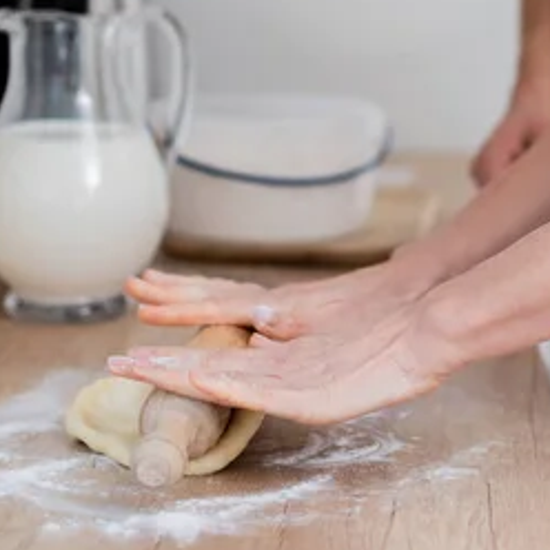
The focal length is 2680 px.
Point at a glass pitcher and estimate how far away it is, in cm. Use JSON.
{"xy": [78, 160], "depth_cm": 183.5}
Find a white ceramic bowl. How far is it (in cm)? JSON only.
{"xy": [278, 169], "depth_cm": 210.2}
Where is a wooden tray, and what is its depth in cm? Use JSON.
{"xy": [335, 251], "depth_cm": 209.5}
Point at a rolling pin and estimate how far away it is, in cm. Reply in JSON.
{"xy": [182, 420], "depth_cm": 149.2}
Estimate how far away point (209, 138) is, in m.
2.105
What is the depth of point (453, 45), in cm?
279.5
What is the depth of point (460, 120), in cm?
280.8
